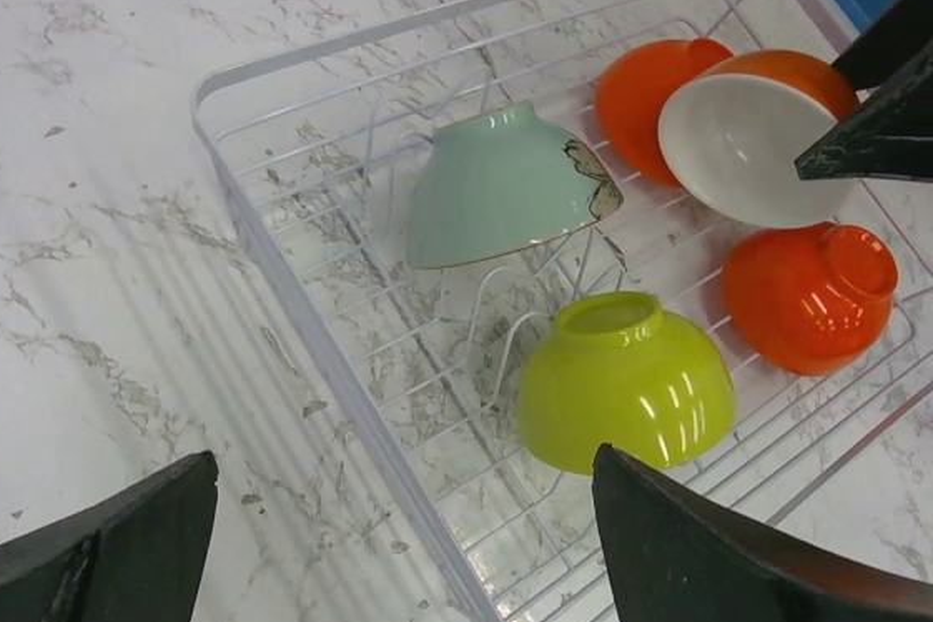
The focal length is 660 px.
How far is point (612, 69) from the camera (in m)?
0.458
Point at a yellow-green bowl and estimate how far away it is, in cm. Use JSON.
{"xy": [627, 376], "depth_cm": 30.1}
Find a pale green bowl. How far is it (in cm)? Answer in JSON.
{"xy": [509, 182], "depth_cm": 31.1}
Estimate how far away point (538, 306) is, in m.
0.433
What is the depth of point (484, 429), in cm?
39.8
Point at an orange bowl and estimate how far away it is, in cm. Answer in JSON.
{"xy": [639, 82], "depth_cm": 43.9}
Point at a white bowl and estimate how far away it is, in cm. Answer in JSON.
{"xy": [735, 130], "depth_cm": 36.7}
